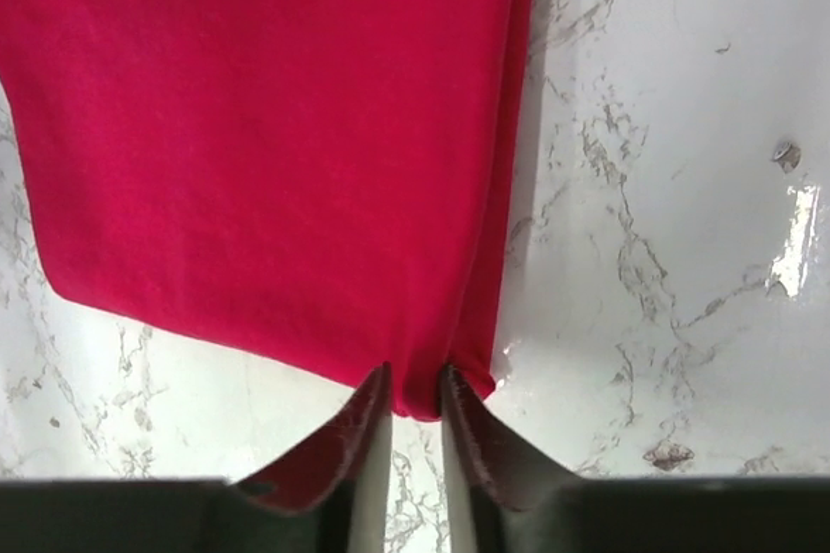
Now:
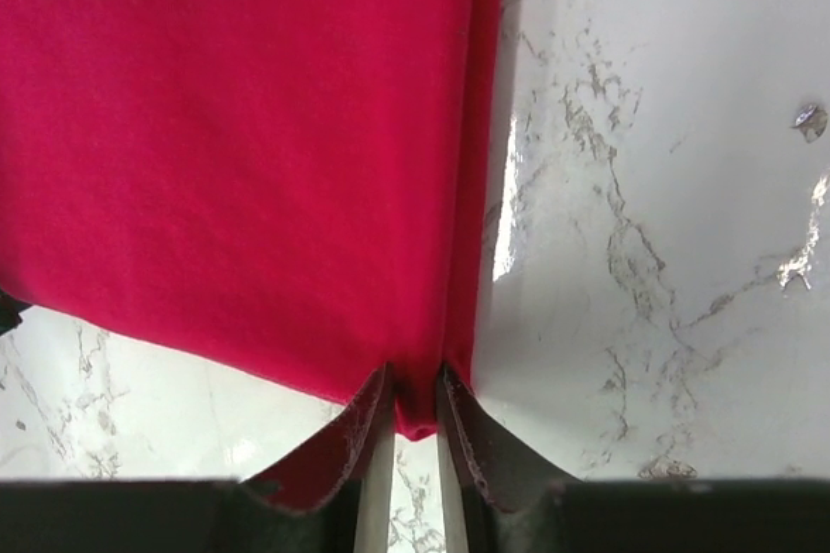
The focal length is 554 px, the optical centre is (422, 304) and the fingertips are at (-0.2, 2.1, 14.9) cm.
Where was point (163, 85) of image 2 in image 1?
[223, 106]
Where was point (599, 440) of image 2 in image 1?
[608, 427]
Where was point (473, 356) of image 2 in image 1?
[493, 352]
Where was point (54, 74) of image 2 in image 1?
[120, 95]
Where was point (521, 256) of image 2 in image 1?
[543, 264]
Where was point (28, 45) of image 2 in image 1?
[97, 71]
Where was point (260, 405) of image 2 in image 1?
[296, 399]
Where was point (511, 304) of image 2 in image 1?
[533, 306]
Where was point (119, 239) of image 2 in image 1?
[174, 242]
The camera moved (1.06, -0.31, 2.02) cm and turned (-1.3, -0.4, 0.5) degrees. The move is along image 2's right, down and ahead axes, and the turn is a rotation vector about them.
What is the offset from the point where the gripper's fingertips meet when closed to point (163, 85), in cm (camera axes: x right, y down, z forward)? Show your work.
Same point in image 1: (223, 106)
Lens distortion: small
Without the rotation = (223, 106) rotated by (1.3, 0.4, -0.5) degrees = (224, 94)
Disparity in x = 224 − 163 = 61 px
Pixels from centre = 224 − 422 = -198 px
Depth = (focal length × move right − pixels from centre × move ahead) / disparity = (554 × 1.06 − (-198) × 2.02) / 61 = (587.24 − (-399.96)) / 61 = 987.2 / 61 = 16.2 cm
Right of the camera ≈ -7.7 cm
Down from the camera ≈ -6.5 cm
From the fingertips = (right, down, depth) − fingertips = (-7.7, -6.5, 16.2) − (-0.2, 2.1, 14.9) = (-7.5, -8.6, 1.3) cm
Between the fingers? no
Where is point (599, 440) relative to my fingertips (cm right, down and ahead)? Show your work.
Same point in image 1: (608, 427)
Lens distortion: small
Without the rotation = (608, 427) rotated by (1.3, 0.4, -0.5) degrees = (612, 413)
Disparity in y = 413 − 440 = -27 px
Pixels from centre = 413 − 304 = 109 px
Depth = (focal length × move down − pixels from centre × move ahead) / disparity = (554 × (-0.31) − 109 × 2.02) / (-27) = (-171.74 − 220.18) / (-27) = -391.92 / (-27) = 14.5 cm
Right of the camera = (x − centre x) × depth / focal length = (599 − 422) × 14.5 / 554 = 4.6 cm
Down from the camera = (y − centre y) × depth / focal length = (440 − 304) × 14.5 / 554 = 3.6 cm
From the fingertips = (right, down, depth) − fingertips = (4.6, 3.6, 14.5) − (-0.2, 2.1, 14.9) = (4.8, 1.5, -0.4) cm
Between the fingers? maybe
